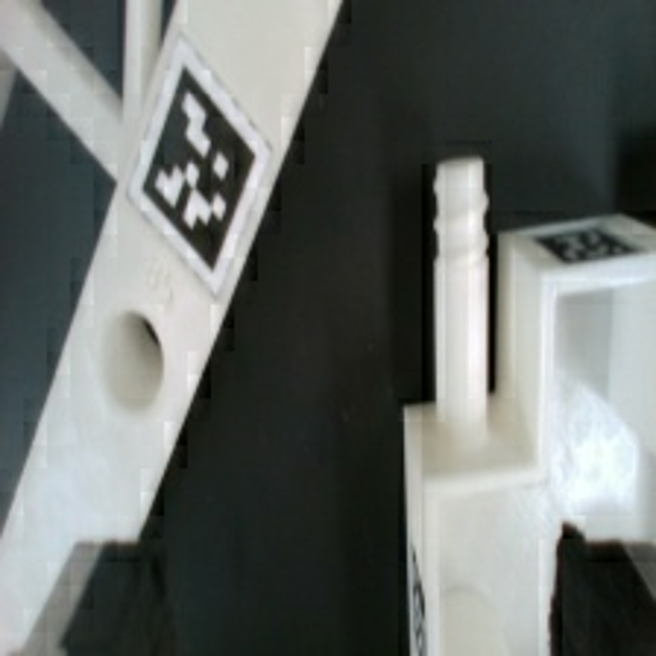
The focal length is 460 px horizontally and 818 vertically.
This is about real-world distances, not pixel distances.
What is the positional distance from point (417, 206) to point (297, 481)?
65 millimetres

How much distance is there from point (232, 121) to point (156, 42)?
2.7 centimetres

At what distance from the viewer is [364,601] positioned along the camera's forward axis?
164 mm

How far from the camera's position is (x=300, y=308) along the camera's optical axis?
0.484 ft

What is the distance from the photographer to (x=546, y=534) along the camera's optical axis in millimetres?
157

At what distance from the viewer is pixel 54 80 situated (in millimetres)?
115

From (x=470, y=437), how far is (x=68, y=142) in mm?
128

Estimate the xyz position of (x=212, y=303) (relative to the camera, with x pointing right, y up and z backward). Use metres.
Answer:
(-0.030, 0.003, -0.115)

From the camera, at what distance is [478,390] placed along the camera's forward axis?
13.6cm

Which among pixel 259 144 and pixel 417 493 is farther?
pixel 417 493

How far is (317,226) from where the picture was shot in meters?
0.144

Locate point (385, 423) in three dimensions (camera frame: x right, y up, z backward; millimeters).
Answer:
(18, -19, -154)

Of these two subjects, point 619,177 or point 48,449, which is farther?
point 619,177

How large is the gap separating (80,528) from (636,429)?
0.549ft

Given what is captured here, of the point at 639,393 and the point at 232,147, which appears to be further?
the point at 639,393

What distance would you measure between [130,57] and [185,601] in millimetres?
103

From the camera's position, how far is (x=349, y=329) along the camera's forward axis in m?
0.149

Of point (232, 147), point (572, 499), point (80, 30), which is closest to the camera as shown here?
point (232, 147)

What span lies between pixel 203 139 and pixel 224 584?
92 millimetres

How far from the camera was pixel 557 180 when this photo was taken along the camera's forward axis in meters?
0.144

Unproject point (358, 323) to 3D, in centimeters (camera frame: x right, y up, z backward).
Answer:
(0.8, 0.0, -14.9)

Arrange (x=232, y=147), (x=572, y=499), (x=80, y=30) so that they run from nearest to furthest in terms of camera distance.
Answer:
(x=232, y=147)
(x=80, y=30)
(x=572, y=499)

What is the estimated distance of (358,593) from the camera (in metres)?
0.164
